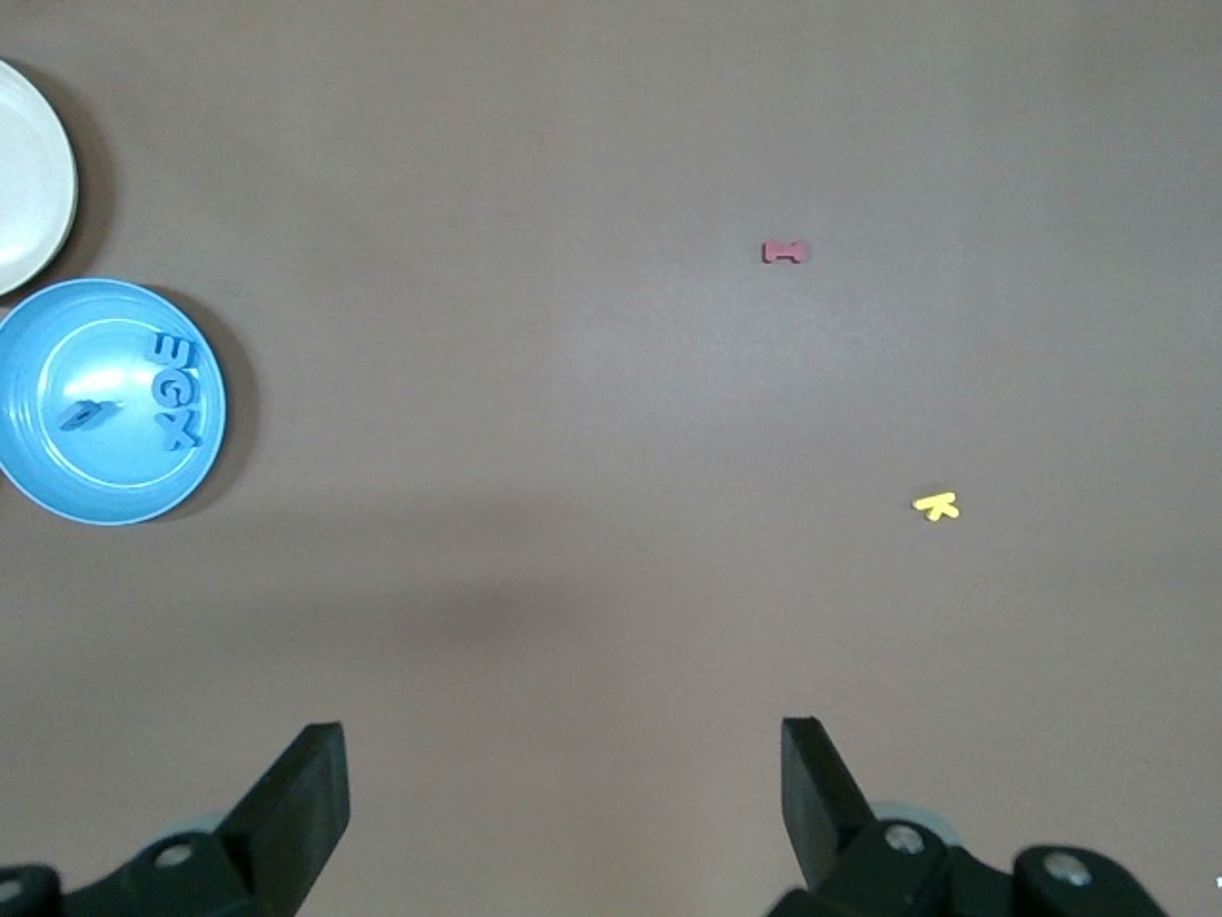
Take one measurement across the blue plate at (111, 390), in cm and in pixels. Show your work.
True span ≈ 19.7 cm
Edges: (112, 279), (112, 524)
Span in the image = 524 − 279 = 245 px
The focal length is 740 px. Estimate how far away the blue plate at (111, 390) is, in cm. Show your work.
Depth = focal length × true span ÷ span in the image = 740 × 19.7 ÷ 245 = 59.5 cm
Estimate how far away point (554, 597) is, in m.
0.628
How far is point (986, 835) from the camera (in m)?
0.645
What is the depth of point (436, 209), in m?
0.600
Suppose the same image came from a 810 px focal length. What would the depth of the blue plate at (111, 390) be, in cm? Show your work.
Depth = focal length × true span ÷ span in the image = 810 × 19.7 ÷ 245 = 65.1 cm
